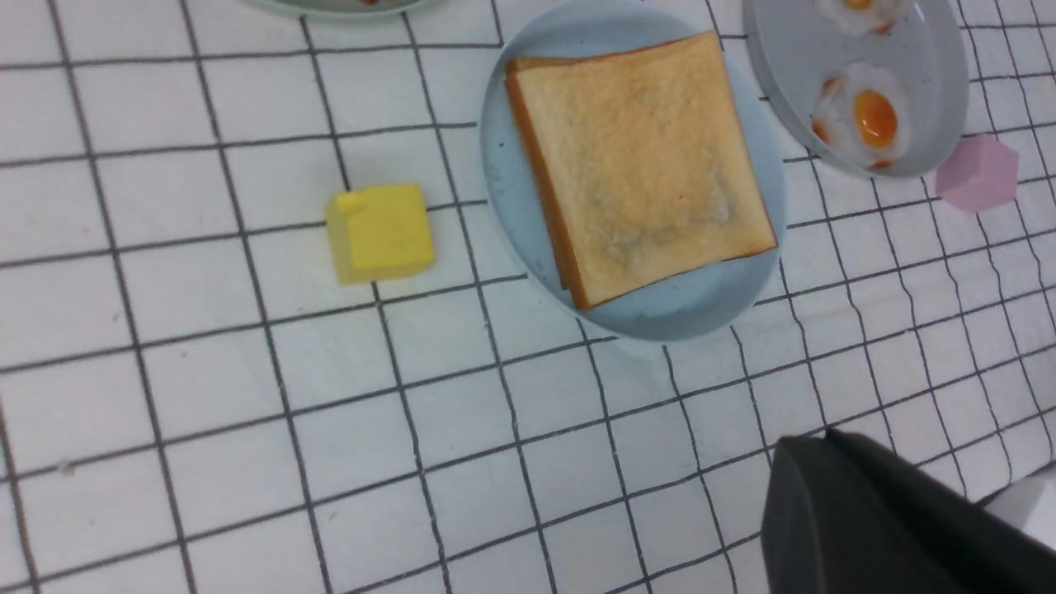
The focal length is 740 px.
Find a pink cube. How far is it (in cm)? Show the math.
Position in the image: (978, 173)
Opposite edges: (950, 157), (1015, 197)
Size in the image = √((1015 - 950)² + (197 - 157)²) = 76 px
True size ≈ 4.8 cm
Distance = focal length × true size / size in the image = 740 × 4.8 / 76 = 46.7 cm
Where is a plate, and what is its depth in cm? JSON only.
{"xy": [676, 310], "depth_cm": 39.8}
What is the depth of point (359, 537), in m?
0.31
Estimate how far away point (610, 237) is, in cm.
34.7
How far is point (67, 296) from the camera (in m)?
0.28
